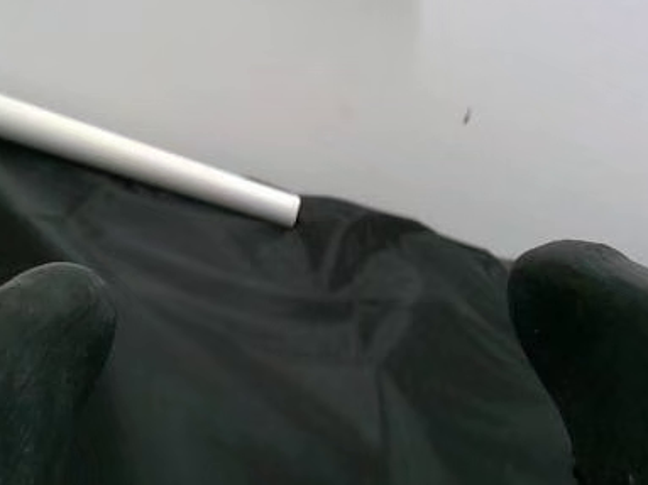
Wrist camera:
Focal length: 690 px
Q: What is the depth value of point 73,350?
A: 8.1 centimeters
Q: Tell me whether point 192,262 is closer to the camera than point 576,129.
A: Yes
Q: Check if point 449,166 is closer to camera than point 166,201.
A: No
Q: Looking at this photo, what's the depth of point 229,220?
A: 48.8 centimeters
Q: What's the camera's distance to point 532,108?
A: 54.0 centimeters
